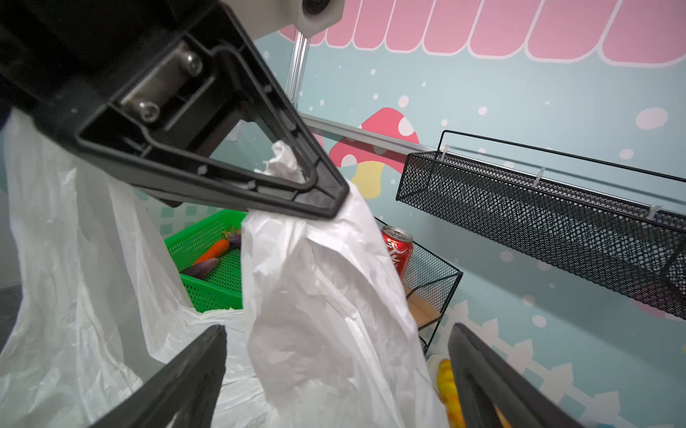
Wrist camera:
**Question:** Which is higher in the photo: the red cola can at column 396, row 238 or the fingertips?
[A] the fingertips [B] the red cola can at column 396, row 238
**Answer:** B

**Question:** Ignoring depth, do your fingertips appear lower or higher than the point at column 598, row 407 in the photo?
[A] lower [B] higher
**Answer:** B

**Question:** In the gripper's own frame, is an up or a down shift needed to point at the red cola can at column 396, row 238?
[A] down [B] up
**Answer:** A

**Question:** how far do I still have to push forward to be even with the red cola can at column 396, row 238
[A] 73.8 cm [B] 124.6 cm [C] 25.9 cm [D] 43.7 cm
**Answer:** C

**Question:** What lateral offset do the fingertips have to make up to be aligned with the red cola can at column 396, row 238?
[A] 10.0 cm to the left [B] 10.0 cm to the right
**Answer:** B

